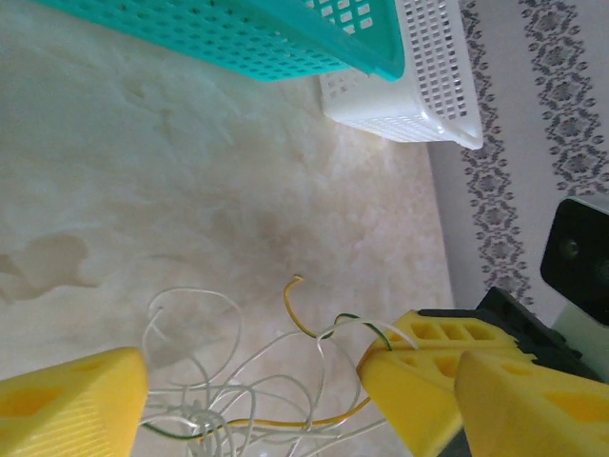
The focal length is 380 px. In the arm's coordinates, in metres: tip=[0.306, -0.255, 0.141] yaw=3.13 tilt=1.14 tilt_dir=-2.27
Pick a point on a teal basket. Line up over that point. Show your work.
Teal basket: at (267, 40)
Going straight down, the gripper lands at: (68, 360)
Offset right in the image ~ 0.042 m
Offset up in the image ~ 0.171 m
Image right, in the arm's axes = (cos(yaw), sin(yaw)) = (cos(3.13), sin(3.13)) = (-1.000, 0.012)
Image up, in the arm's axes = (-sin(yaw), cos(yaw)) = (-0.012, -1.000)
Move = offset right * image right + offset up * image up = 0.042 * (-1.000, 0.012) + 0.171 * (-0.012, -1.000) = (-0.044, -0.170) m
Goal = tip + move = (0.306, -0.255) + (-0.044, -0.170) = (0.262, -0.425) m
Length of the move = sqrt((-0.044)**2 + (-0.170)**2) = 0.176 m
Lined up already (within 0.02 m)? 0.176 >= 0.02, so no
